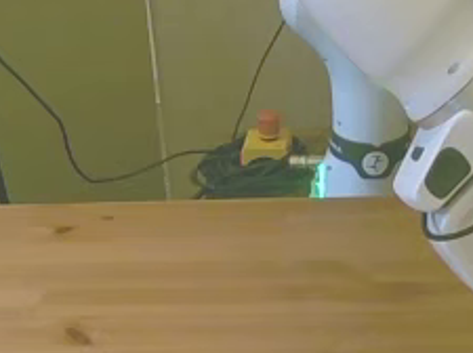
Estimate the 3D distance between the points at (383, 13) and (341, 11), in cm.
2.6
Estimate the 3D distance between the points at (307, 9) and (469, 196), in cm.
15.9
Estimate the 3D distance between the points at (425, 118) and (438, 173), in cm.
3.8
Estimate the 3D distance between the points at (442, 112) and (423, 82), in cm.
2.2
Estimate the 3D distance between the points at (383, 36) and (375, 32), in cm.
0.6
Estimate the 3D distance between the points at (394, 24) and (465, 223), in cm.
14.1
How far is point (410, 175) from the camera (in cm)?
55.9
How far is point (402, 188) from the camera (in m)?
0.566
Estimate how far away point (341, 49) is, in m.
0.537
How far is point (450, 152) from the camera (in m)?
0.529
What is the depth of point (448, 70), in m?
0.513
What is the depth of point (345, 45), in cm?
52.9
